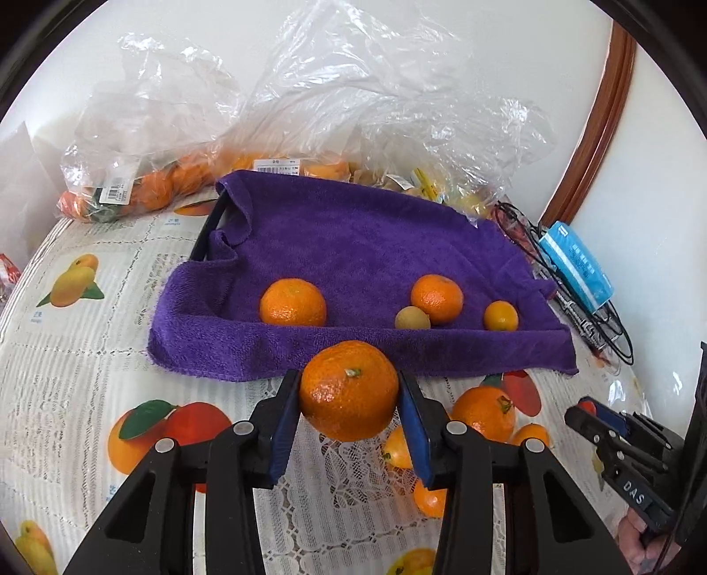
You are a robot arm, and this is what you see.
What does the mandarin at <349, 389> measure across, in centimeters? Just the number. 3.9
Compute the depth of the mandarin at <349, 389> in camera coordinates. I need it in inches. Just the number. 3.8
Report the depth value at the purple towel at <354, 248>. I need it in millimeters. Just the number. 256
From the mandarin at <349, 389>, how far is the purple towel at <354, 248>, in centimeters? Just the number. 18.1
